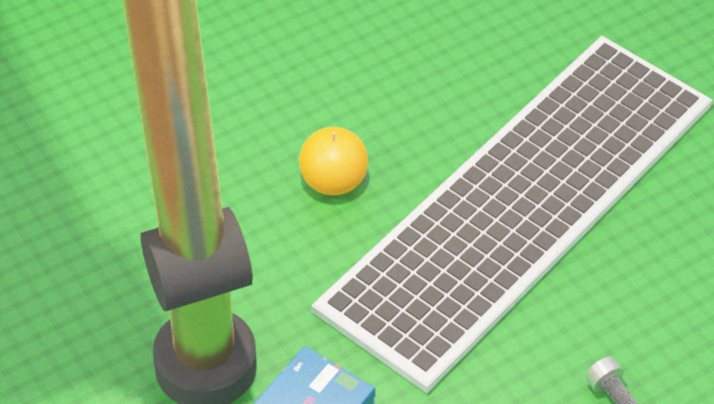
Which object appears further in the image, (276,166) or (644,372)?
(276,166)

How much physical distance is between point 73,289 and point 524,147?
435 millimetres

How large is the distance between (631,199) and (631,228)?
0.04m

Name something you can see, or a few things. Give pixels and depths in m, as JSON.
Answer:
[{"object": "keyboard", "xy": [509, 213], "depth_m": 1.686}]

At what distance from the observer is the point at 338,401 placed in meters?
1.34

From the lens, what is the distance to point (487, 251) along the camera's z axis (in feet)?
5.44

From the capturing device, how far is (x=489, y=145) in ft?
5.71

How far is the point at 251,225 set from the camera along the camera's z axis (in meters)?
1.70

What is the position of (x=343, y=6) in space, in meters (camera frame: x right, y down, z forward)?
(-0.014, -0.197, 1.875)

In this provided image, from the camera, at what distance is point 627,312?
1639 mm

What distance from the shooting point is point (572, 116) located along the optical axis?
1.76 meters

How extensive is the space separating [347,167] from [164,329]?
23.1cm

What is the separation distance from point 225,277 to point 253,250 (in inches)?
8.83

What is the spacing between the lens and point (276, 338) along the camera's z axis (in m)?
1.62

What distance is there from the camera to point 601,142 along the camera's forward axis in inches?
68.68

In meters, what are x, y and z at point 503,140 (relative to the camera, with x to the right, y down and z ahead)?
(0.137, -0.058, 1.742)

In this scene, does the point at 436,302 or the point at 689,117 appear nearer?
the point at 436,302
